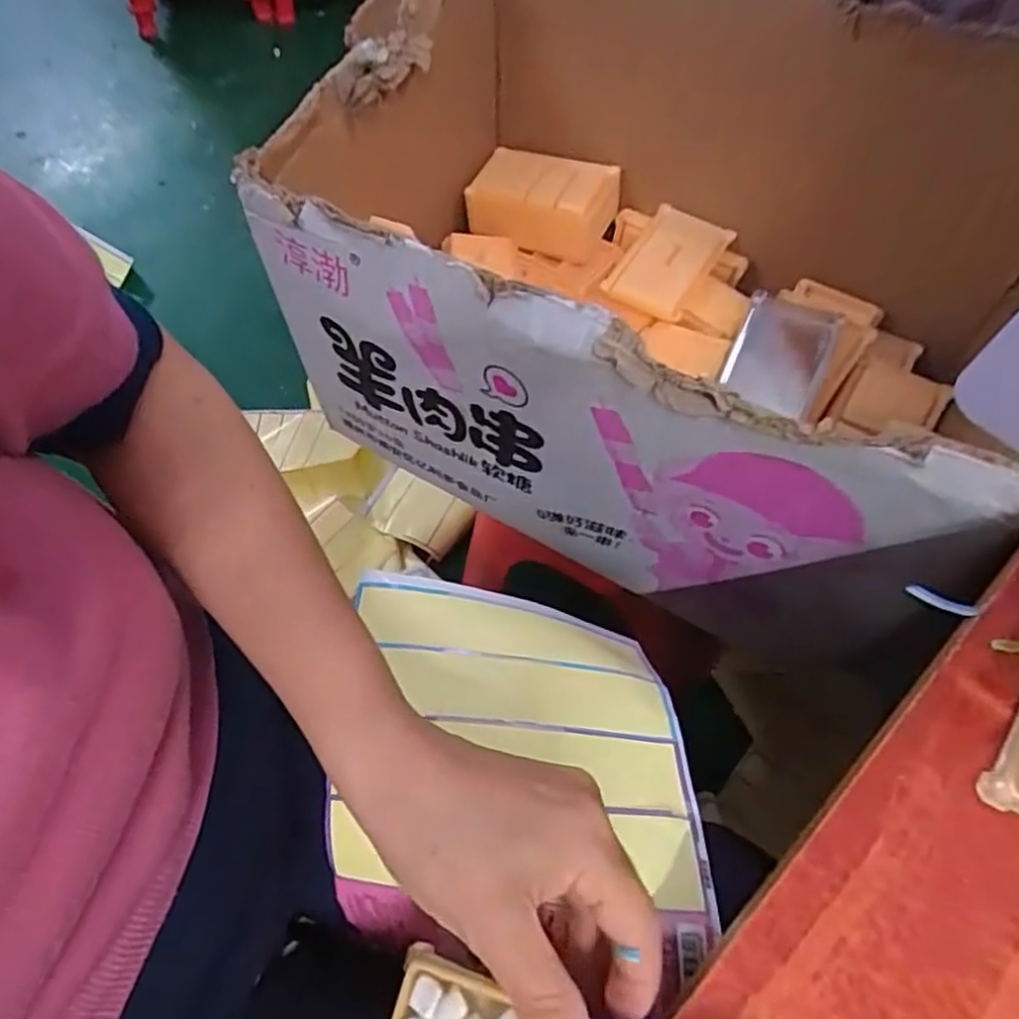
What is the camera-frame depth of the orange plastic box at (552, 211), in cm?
72.5
